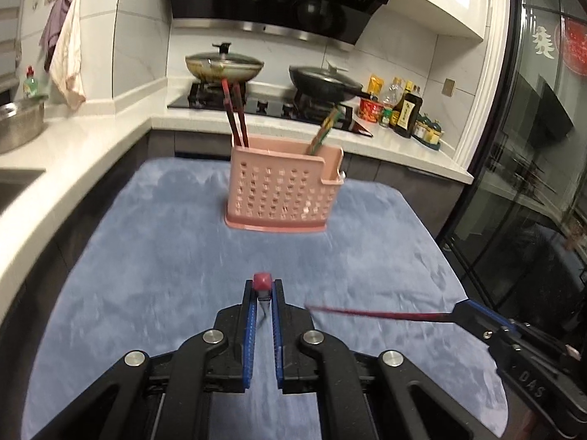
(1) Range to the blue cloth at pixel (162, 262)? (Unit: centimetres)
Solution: 35.3
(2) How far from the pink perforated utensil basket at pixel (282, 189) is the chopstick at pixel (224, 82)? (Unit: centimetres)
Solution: 19.4
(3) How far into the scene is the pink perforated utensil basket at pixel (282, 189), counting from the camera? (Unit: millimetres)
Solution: 397
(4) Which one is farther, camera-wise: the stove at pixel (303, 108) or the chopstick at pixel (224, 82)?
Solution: stove
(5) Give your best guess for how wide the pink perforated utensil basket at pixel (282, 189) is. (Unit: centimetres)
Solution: 18.0
